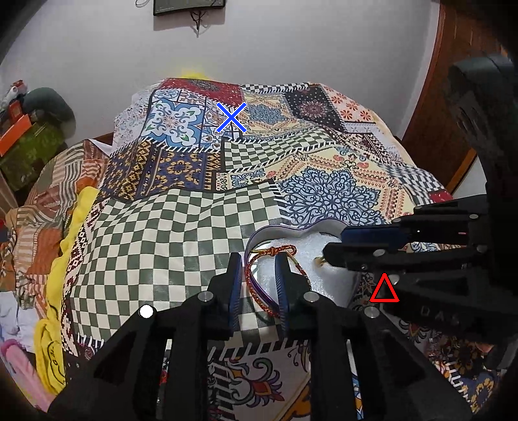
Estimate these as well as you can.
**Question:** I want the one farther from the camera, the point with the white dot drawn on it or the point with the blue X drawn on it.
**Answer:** The point with the blue X drawn on it is deeper.

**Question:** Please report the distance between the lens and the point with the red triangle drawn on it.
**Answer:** I'd say 7.4 centimetres.

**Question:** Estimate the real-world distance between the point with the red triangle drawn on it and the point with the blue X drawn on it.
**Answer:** I'd say 46.0 centimetres.

